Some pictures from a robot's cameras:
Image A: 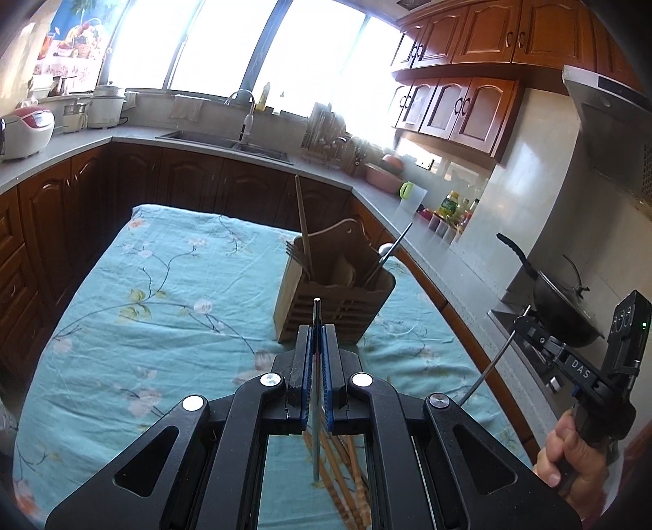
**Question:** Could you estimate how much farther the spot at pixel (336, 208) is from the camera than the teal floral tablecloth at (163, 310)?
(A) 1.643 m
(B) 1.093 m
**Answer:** (B)

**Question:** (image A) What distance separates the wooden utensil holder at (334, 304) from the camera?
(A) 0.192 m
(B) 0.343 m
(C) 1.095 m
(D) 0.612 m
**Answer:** (B)

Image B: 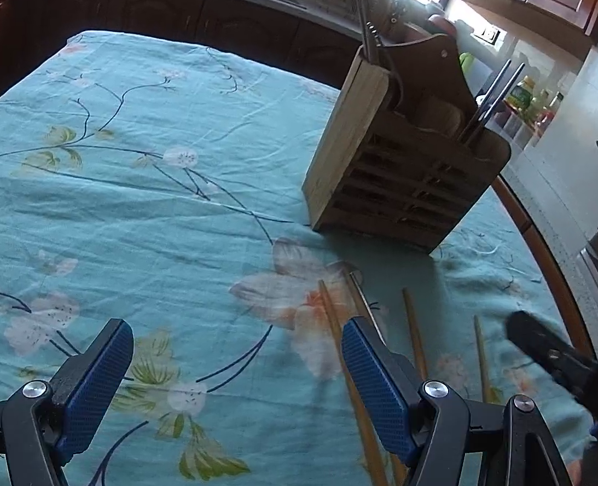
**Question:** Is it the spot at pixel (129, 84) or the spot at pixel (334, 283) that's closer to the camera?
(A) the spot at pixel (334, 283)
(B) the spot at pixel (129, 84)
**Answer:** (A)

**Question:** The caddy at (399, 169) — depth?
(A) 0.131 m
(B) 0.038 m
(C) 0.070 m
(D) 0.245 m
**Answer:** (D)

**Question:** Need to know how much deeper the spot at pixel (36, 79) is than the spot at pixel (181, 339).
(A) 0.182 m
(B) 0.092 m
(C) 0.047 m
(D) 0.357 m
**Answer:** (B)

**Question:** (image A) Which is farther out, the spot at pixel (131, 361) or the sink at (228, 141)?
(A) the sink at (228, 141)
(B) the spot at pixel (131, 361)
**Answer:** (A)

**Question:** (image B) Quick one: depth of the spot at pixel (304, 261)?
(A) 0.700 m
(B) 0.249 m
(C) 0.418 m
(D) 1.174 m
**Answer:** (B)

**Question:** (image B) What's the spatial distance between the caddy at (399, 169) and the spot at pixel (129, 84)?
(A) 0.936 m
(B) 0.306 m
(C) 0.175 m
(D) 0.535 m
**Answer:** (B)

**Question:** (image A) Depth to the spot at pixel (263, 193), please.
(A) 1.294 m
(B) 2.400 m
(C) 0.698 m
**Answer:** (A)

